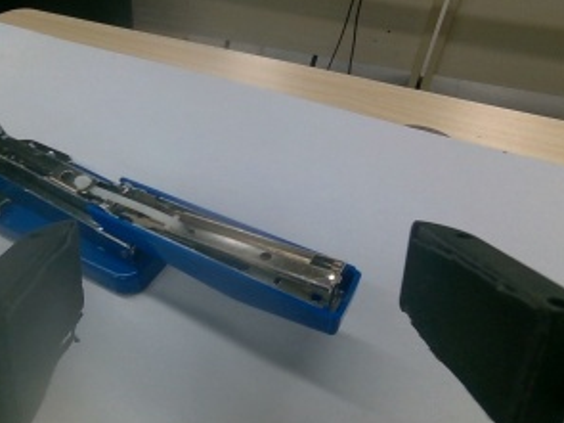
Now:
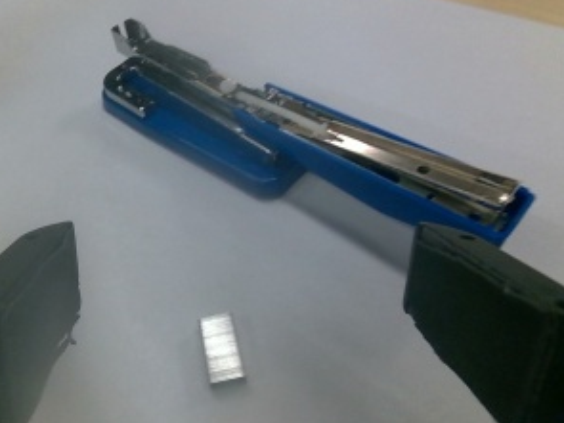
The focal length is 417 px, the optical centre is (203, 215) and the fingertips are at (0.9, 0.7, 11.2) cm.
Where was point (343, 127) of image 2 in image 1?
[193, 218]
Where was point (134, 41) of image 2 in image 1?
out of view
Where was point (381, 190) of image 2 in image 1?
[232, 279]
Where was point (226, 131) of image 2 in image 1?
[84, 227]
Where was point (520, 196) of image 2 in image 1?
[349, 275]
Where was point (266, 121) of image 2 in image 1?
[120, 216]
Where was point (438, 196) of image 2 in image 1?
[283, 280]
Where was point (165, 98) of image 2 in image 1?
[21, 195]
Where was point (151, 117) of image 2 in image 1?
[7, 216]
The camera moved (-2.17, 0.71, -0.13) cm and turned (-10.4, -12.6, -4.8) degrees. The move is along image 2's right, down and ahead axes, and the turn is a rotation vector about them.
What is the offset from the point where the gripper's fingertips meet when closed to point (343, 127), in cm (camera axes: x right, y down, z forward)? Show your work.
In image 1: (193, 218)
Lens distortion: small
With the camera's turn undone = (193, 218) rotated by (10.4, 12.6, 4.8) degrees = (290, 144)
Shift in x = 290 - 343 = -53 px
Pixels from centre = 290 - 203 = 87 px
Depth = (focal length * move right - pixels from centre * move ahead) / shift = (417 * (-2.17) - 87 * (-0.13)) / (-53) = (-904.89 - (-11.31)) / (-53) = -893.58 / (-53) = 16.9 cm
Right of the camera = (x - centre x) * depth / focal length = (343 - 203) * 16.9 / 417 = 5.7 cm
Down from the camera = (y - centre y) * depth / focal length = (127 - 215) * 16.9 / 417 = -3.6 cm
Offset = (right, down, depth) - fingertips = (5.7, -3.6, 16.9) - (0.9, 0.7, 11.2) = (4.8, -4.3, 5.7) cm
Between the fingers? no
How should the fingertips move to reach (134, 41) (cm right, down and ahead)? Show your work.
In image 1: out of view, so can't triangulate
Depth ~ 22.9 cm
Right of the camera = (x - centre x) * depth / focal length = (134 - 203) * 22.9 / 417 = -3.8 cm
Down from the camera = (y - centre y) * depth / focal length = (41 - 215) * 22.9 / 417 = -9.6 cm
Offset = (right, down, depth) - fingertips = (-3.8, -9.6, 22.9) - (0.9, 0.7, 11.2) = (-4.7, -10.3, 11.7) cm
Between the fingers? no
